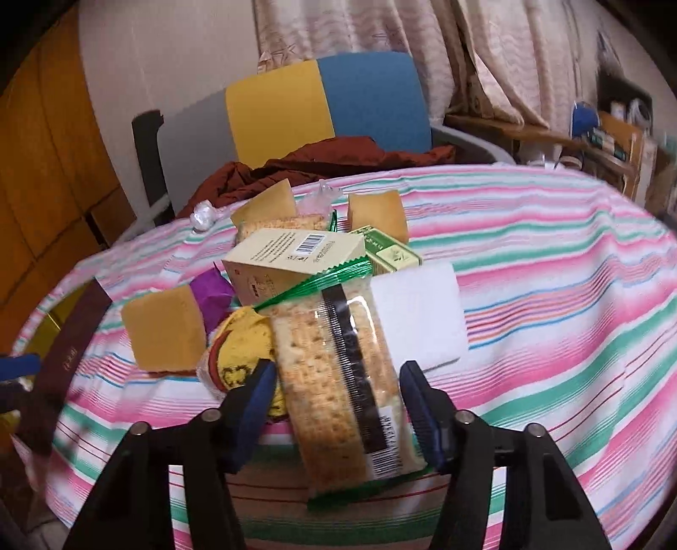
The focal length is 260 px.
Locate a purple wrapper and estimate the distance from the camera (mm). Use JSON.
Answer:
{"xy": [211, 291], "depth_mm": 185}

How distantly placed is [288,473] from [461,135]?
925 mm

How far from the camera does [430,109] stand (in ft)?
2.841

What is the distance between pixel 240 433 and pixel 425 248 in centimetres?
21.9

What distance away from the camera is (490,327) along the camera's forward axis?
0.155 metres

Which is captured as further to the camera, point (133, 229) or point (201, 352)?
point (133, 229)

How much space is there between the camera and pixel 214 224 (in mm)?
396

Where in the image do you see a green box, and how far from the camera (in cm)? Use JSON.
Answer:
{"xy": [393, 253], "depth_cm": 18.8}

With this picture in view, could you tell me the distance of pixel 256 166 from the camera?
870 millimetres

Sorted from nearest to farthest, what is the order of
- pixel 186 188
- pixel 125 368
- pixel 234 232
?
1. pixel 125 368
2. pixel 234 232
3. pixel 186 188

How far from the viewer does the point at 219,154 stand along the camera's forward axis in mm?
838

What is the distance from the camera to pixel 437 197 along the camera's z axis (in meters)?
0.311

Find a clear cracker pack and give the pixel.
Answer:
[338, 380]

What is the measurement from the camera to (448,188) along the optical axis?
0.326 metres

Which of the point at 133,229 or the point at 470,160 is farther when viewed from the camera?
the point at 133,229

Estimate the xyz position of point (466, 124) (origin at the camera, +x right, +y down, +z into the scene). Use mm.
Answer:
(555, -730, 828)

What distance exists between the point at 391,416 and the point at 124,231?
64.65 inches

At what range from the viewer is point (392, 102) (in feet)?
2.482

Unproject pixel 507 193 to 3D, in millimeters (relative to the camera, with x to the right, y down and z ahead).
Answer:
(247, -148, 296)

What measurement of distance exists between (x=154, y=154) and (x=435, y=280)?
1346 mm

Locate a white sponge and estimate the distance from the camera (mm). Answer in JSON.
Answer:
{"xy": [418, 313], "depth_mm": 136}
